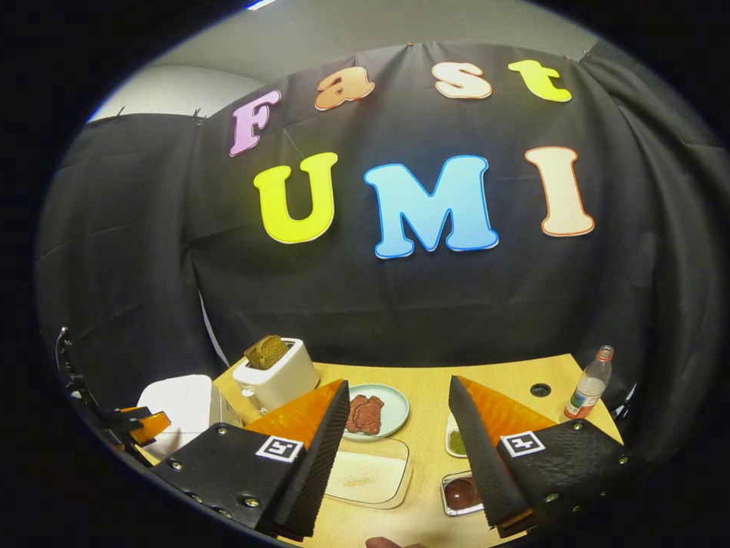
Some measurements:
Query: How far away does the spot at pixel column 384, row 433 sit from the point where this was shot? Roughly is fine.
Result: 39cm.
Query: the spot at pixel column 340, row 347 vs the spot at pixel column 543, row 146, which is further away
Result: The spot at pixel column 340, row 347.
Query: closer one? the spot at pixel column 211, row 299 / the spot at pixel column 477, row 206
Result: The spot at pixel column 477, row 206.
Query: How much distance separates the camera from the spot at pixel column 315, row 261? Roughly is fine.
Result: 72cm.
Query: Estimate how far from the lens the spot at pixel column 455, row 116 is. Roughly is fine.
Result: 51cm.
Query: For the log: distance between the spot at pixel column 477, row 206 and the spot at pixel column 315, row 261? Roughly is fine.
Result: 49cm.
